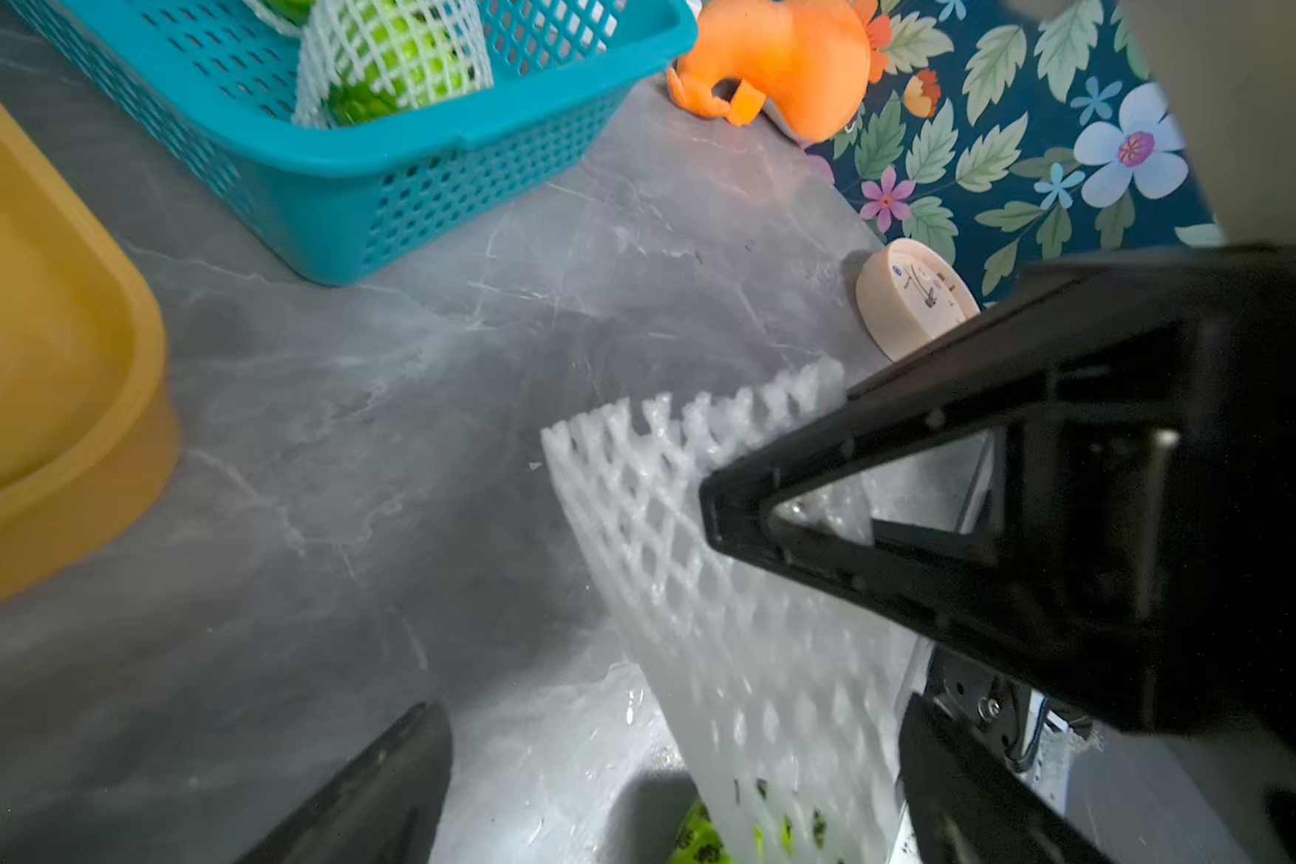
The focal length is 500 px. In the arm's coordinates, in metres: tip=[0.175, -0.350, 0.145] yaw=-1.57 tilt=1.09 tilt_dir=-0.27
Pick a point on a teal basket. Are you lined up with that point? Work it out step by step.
Teal basket: pixel (347, 198)
Where the gripper would land, going straight down: (531, 751)
Offset right in the image ~ -0.107 m
Offset up in the image ~ 0.157 m
Image right, in the arm's axes = (cos(yaw), sin(yaw)) = (cos(-1.57), sin(-1.57)) = (0.001, -1.000)
Image up, in the arm's axes = (-sin(yaw), cos(yaw)) = (1.000, 0.001)
Move = offset right * image right + offset up * image up = -0.107 * (0.001, -1.000) + 0.157 * (1.000, 0.001) = (0.157, 0.107) m
New position = tip + move = (0.175, -0.350) + (0.157, 0.107) = (0.332, -0.243) m
Distance to move = sqrt(0.157**2 + 0.107**2) = 0.190 m
Lined up (within 0.02 m)? 0.190 >= 0.02, so no
